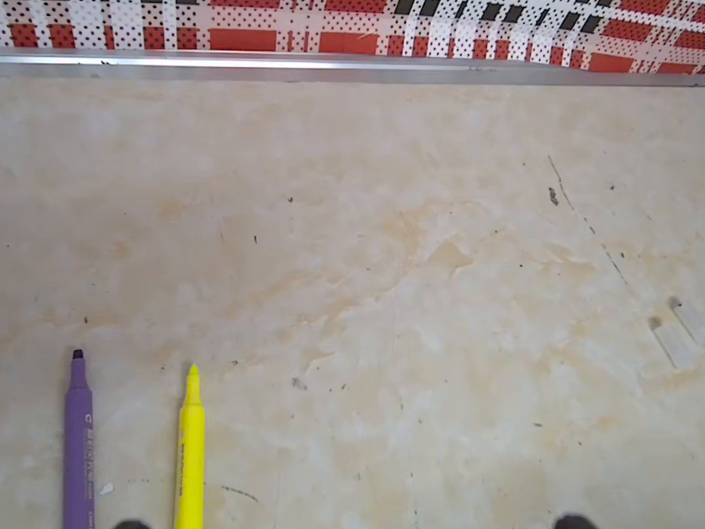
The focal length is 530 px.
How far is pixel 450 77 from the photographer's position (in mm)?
590

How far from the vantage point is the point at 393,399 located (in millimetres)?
381

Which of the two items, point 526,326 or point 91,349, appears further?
point 526,326

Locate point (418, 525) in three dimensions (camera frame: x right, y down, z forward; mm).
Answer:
(41, 153, 344)

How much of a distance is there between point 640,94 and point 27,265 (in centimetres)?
67.4

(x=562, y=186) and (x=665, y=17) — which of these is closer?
(x=562, y=186)

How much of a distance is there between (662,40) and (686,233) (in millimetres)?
282

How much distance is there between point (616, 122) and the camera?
0.614 metres

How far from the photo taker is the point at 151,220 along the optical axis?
0.398m

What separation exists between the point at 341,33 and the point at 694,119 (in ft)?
1.470

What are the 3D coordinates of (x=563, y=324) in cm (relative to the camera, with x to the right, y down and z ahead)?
(17.6, 4.6, 45.3)

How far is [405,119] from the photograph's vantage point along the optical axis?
0.524 m

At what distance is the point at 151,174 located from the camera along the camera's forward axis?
417 millimetres

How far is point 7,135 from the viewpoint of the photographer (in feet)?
1.313

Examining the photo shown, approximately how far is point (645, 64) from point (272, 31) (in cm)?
50.6

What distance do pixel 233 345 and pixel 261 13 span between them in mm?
321

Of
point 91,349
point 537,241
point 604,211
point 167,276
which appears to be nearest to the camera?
point 91,349

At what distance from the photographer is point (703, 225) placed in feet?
1.850

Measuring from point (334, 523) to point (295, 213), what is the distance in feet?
0.707

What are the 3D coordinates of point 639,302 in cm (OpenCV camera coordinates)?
(25.8, 3.1, 48.7)

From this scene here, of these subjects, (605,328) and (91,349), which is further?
(605,328)

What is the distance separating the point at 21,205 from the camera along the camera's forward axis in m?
0.376

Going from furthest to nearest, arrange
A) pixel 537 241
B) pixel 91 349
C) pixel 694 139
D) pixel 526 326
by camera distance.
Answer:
pixel 694 139 → pixel 537 241 → pixel 526 326 → pixel 91 349
